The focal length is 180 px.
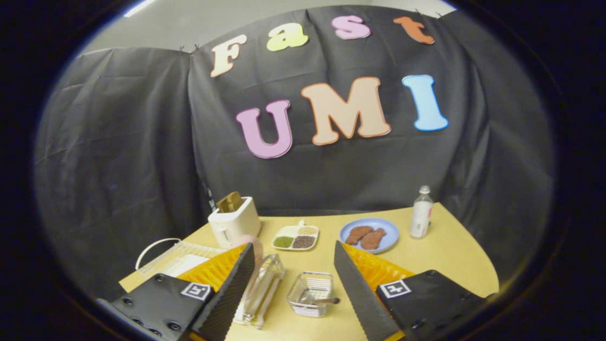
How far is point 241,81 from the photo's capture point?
0.790 metres

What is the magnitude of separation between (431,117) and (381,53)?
409mm

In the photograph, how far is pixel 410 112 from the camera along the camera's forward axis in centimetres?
63.2

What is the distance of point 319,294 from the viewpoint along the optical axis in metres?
0.311

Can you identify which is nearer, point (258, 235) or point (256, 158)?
point (258, 235)

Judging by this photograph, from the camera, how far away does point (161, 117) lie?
68.4 cm

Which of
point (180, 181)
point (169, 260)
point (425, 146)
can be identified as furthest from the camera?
point (180, 181)

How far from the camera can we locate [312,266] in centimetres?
43.9

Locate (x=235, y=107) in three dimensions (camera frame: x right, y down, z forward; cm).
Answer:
(-34.9, -38.1, 83.1)

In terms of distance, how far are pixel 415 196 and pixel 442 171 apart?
0.609ft

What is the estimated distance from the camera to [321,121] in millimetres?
747

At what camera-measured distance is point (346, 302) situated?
28.4cm

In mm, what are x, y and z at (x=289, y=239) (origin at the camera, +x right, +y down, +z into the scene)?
(-47, 278, 583)

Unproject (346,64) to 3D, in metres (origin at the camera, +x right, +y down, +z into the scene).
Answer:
(0.197, -0.547, 0.653)

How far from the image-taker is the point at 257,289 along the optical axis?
297 millimetres

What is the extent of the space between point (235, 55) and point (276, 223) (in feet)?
3.519

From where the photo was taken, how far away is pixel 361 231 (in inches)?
22.07

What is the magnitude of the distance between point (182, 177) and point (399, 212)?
110.0cm

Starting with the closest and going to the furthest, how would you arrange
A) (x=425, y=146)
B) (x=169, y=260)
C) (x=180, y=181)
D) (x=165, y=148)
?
(x=169, y=260) → (x=425, y=146) → (x=165, y=148) → (x=180, y=181)

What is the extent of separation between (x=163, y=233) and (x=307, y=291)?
76.1 cm

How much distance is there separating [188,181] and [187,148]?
21.7cm

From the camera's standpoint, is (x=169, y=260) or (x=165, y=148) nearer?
(x=169, y=260)
